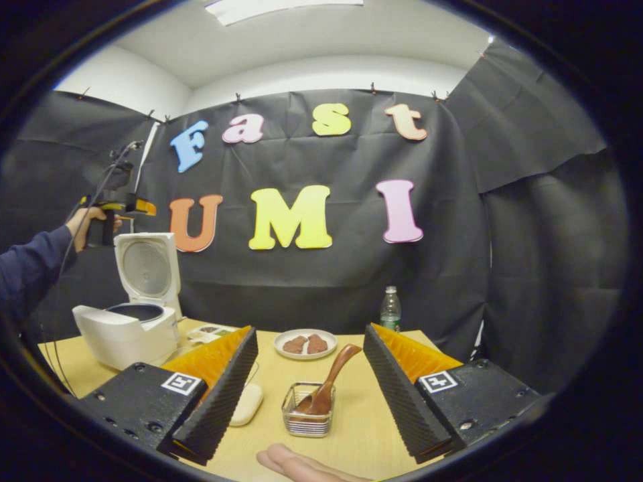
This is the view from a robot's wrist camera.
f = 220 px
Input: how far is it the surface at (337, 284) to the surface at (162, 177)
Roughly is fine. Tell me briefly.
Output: Measured in 3D, the distance from the surface at (337, 284) to the surface at (162, 177) is 115 cm.
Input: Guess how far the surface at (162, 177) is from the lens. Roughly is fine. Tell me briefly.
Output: The surface at (162, 177) sits 93 cm from the camera.
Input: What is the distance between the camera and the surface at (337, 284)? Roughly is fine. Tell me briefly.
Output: Measured from the camera, the surface at (337, 284) is 88 cm away.
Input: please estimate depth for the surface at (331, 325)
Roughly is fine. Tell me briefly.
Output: Looking through the camera, the surface at (331, 325) is about 86 cm away.
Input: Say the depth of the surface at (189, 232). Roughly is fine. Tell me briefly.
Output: In this image, the depth of the surface at (189, 232) is roughly 93 cm.
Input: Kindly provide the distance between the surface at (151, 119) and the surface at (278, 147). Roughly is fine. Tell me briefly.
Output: Taking depth into account, the surface at (151, 119) and the surface at (278, 147) are 94 cm apart.
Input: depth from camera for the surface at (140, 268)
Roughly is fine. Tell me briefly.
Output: The distance from the camera to the surface at (140, 268) is 50 cm.
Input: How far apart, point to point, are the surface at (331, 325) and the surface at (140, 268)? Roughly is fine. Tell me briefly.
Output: The distance from the surface at (331, 325) to the surface at (140, 268) is 78 cm.
